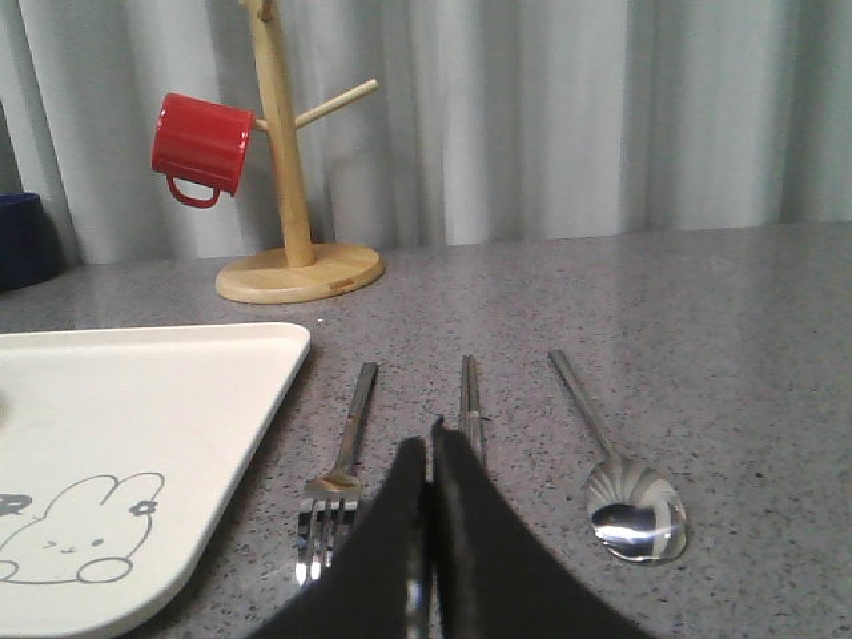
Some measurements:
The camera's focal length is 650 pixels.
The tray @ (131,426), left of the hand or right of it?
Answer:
Left.
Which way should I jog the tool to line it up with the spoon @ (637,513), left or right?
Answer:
Right.
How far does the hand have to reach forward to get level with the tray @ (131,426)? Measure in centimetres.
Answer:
21.2 cm.
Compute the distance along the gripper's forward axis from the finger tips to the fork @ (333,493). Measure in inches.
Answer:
4.7 in.
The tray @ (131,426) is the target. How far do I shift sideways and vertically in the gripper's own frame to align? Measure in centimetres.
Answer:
Left by 16.1 cm / down by 11.6 cm.
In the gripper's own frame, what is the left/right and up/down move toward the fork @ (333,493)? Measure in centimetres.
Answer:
Left by 3.9 cm / down by 9.1 cm.
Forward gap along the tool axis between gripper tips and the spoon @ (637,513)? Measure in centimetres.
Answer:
11.2 cm.
